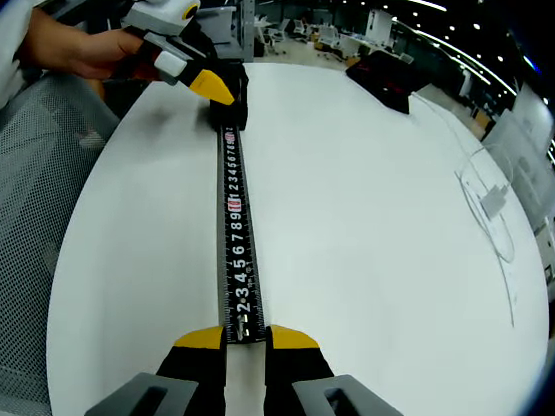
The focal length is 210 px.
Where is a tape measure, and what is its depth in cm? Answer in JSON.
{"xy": [240, 292], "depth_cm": 12.9}
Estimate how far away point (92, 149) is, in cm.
25.1
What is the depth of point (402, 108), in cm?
32.7
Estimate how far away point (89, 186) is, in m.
0.201
